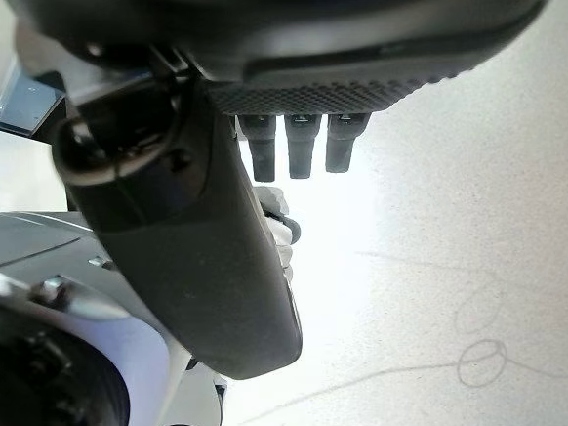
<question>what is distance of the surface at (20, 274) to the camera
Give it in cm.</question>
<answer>I'd estimate 9.6 centimeters.</answer>
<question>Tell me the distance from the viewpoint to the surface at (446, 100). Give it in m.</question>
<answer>Its depth is about 0.659 meters.</answer>
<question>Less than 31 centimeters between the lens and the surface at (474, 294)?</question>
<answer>no</answer>
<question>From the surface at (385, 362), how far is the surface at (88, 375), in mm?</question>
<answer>Close to 673 millimeters.</answer>
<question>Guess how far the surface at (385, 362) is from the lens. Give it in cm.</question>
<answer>The depth is 63.5 centimeters.</answer>
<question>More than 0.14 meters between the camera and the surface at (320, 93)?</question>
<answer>no</answer>
